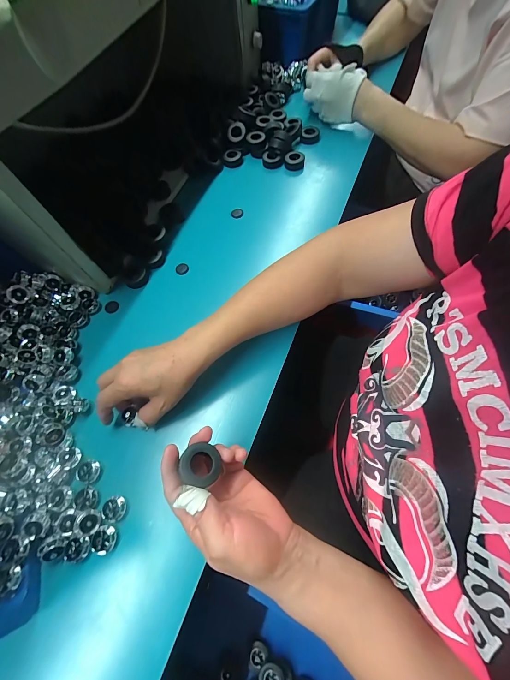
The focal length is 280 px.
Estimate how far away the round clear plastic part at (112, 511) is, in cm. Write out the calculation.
Endpoints: (114, 496), (114, 522)
True size ≈ 2.9 cm
Size in the image = 522 − 496 = 26 px
Distance from the camera = focal length × true size ÷ size in the image = 280 × 2.9 ÷ 26 = 31.2 cm
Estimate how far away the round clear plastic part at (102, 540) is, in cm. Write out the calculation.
Endpoints: (104, 524), (104, 555)
True size ≈ 3.2 cm
Size in the image = 555 − 524 = 31 px
Distance from the camera = focal length × true size ÷ size in the image = 280 × 3.2 ÷ 31 = 28.9 cm
